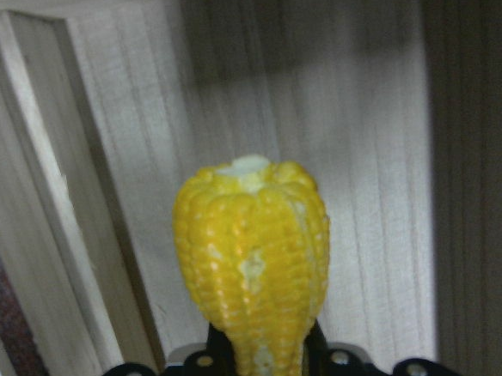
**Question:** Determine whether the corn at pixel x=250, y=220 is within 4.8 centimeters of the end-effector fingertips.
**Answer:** No

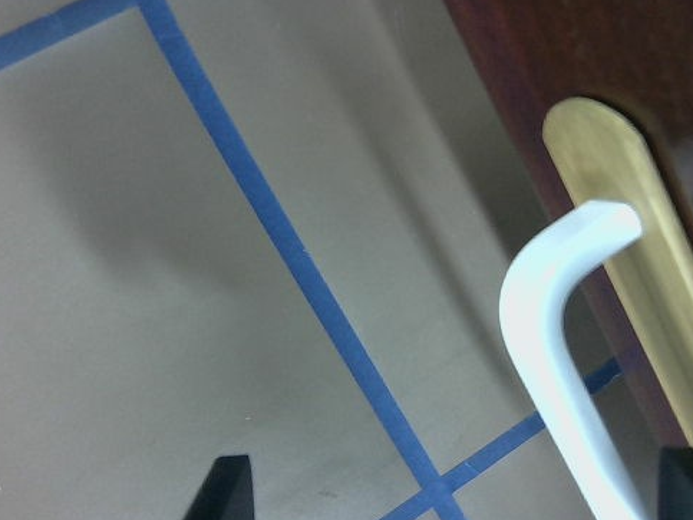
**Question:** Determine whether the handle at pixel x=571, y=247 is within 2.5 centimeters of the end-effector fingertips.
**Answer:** No

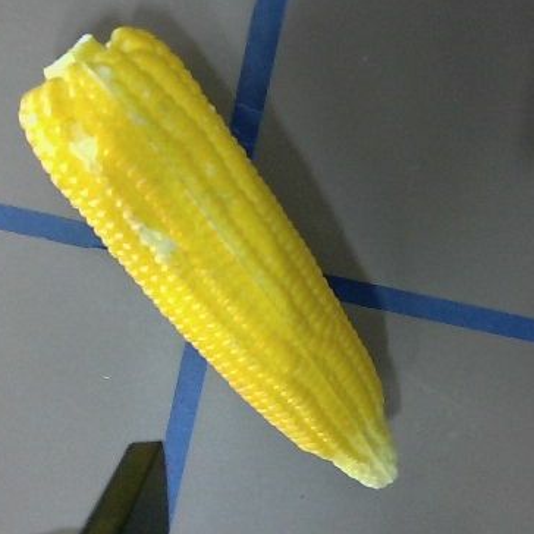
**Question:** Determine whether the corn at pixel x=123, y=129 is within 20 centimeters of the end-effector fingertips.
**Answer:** Yes

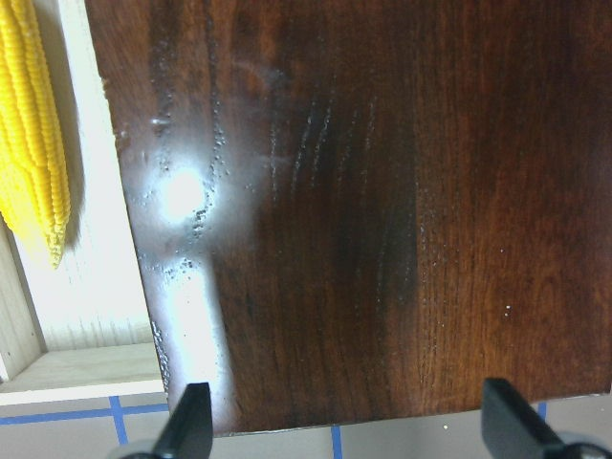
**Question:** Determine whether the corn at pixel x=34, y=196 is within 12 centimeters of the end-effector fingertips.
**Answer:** No

